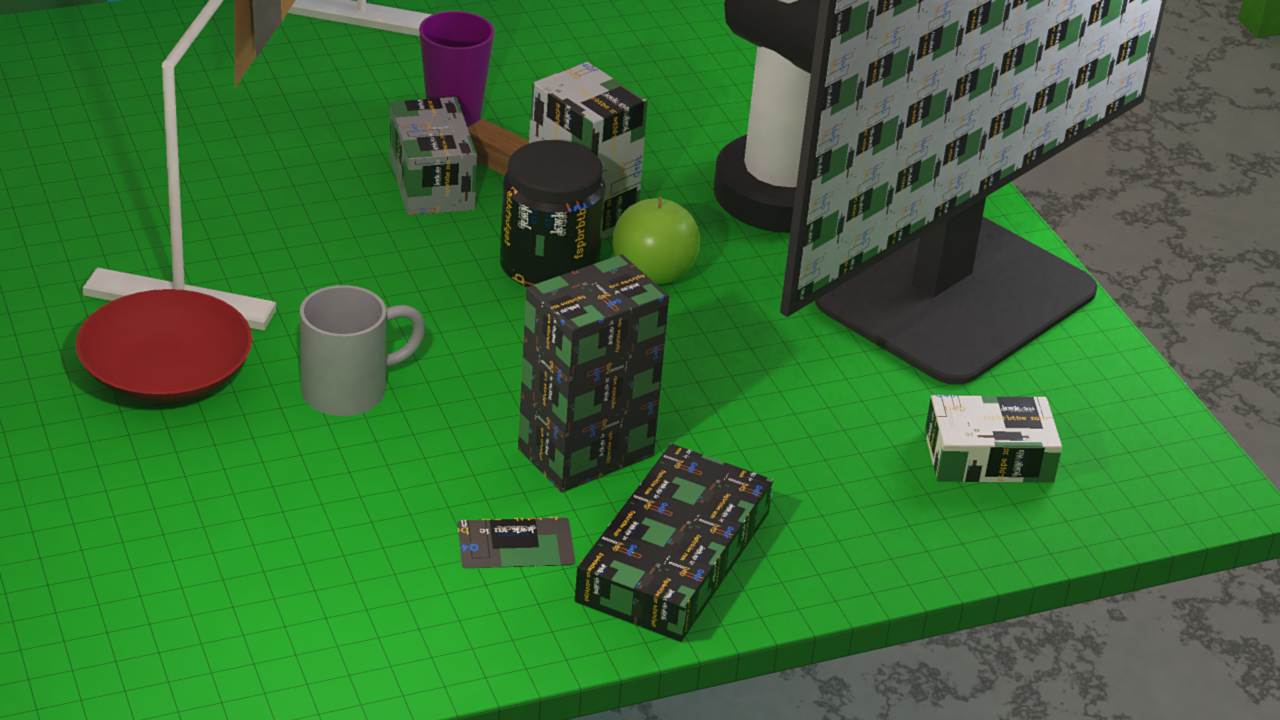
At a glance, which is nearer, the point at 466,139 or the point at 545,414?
the point at 545,414

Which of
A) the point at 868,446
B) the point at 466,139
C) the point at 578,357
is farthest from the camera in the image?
the point at 466,139

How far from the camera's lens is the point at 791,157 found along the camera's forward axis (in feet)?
7.39

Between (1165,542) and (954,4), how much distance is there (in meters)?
0.45

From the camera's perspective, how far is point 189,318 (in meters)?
2.08

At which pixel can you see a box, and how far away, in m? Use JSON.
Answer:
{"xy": [432, 156], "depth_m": 2.222}

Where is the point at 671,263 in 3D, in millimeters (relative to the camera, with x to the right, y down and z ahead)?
(27, -83, 2159)

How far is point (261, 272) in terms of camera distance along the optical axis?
217.0cm

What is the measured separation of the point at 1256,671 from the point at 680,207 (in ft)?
4.45

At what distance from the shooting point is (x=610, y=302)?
190.0 centimetres

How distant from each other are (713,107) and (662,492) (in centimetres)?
62.3

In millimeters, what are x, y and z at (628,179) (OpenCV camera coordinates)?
(-10, -160, 2227)

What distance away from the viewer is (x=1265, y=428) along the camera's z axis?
358.2cm

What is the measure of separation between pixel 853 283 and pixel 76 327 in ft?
2.18

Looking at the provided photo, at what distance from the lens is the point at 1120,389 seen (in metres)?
2.12

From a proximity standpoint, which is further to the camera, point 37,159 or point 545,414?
point 37,159

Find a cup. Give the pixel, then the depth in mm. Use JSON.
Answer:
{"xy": [457, 59], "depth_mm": 2300}

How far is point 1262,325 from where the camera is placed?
12.406 feet

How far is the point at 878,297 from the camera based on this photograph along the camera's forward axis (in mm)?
2188
